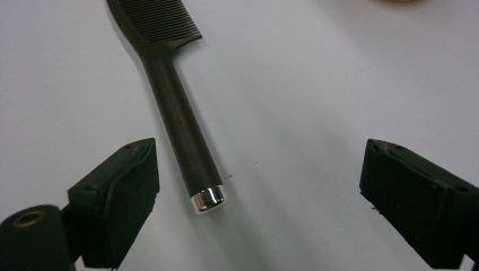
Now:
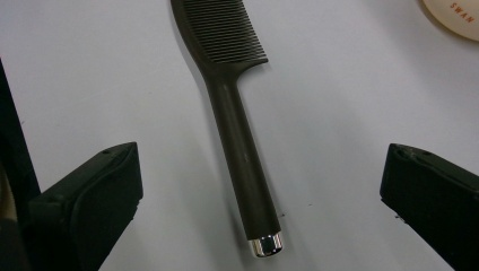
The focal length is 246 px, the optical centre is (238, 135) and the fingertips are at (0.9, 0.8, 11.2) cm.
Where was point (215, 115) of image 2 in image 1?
[153, 90]
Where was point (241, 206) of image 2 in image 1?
[181, 166]
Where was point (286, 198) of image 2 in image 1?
[231, 160]
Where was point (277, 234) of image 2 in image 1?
[217, 186]
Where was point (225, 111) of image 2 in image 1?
[161, 83]
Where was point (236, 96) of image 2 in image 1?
[171, 69]
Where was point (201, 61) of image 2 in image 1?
[136, 42]
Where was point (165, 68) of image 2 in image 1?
[104, 55]
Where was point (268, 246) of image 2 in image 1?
[208, 198]
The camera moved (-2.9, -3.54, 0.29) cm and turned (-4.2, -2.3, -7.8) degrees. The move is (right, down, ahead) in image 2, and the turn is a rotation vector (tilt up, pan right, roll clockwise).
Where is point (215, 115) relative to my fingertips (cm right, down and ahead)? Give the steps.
Match in image 1: (153, 90)
Lens distortion: small
Without the rotation = (153, 90) rotated by (4.2, 2.3, 7.8) degrees = (171, 61)
Parallax in y = 61 - 115 = -54 px
Pixels from centre = 61 - 135 = -74 px
Depth = (focal length * move down - pixels from centre * move ahead) / parallax = (246 * (-3.54) - (-74) * 0.29) / (-54) = (-870.84 - (-21.46)) / (-54) = -849.38 / (-54) = 15.7 cm
Right of the camera = (x - centre x) * depth / focal length = (215 - 238) * 15.7 / 246 = -1.5 cm
Down from the camera = (y - centre y) * depth / focal length = (115 - 135) * 15.7 / 246 = -1.3 cm
From the fingertips = (right, down, depth) - fingertips = (-1.5, -1.3, 15.7) - (0.9, 0.8, 11.2) = (-2.4, -2.1, 4.5) cm
Would closing now pinch that exact spot? no
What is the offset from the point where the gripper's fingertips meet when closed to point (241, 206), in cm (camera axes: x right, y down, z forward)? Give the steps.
Match in image 1: (181, 166)
Lens distortion: small
Without the rotation = (181, 166) rotated by (4.2, 2.3, 7.8) degrees = (189, 140)
Parallax in y = 140 - 206 = -66 px
Pixels from centre = 140 - 135 = 5 px
Depth = (focal length * move down - pixels from centre * move ahead) / parallax = (246 * (-3.54) - 5 * 0.29) / (-66) = (-870.84 - 1.45) / (-66) = -872.29 / (-66) = 13.2 cm
Right of the camera = (x - centre x) * depth / focal length = (241 - 238) * 13.2 / 246 = 0.2 cm
Down from the camera = (y - centre y) * depth / focal length = (206 - 135) * 13.2 / 246 = 3.8 cm
From the fingertips = (right, down, depth) - fingertips = (0.2, 3.8, 13.2) - (0.9, 0.8, 11.2) = (-0.7, 3.0, 2.0) cm
Would closing now pinch that exact spot? no
